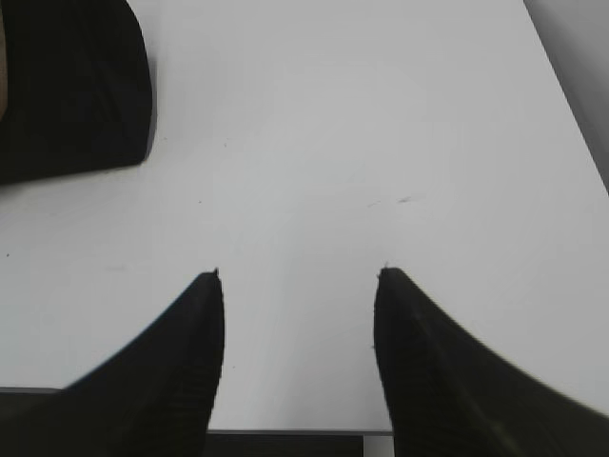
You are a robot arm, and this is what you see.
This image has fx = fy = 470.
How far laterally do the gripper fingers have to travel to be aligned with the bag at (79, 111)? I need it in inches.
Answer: left: 6.7
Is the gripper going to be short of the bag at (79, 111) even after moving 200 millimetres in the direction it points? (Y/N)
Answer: Y
